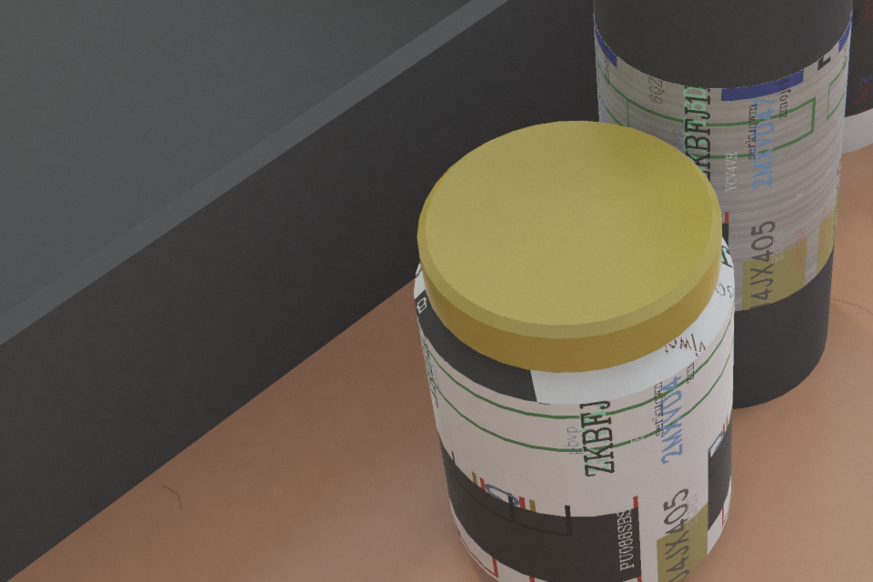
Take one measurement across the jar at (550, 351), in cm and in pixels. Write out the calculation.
True size ~ 7.0 cm
Opposite edges: (423, 351), (733, 351)
Size in the image = 733 - 423 = 310 px
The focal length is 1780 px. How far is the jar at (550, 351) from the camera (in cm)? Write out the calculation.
Distance from the camera = focal length * true size / size in the image = 1780 * 7.0 / 310 = 40.2 cm
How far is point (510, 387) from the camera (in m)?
0.384
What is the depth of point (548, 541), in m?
0.420
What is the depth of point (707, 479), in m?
0.422
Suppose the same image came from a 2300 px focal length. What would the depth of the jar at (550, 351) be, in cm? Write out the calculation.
Distance from the camera = focal length * true size / size in the image = 2300 * 7.0 / 310 = 51.9 cm
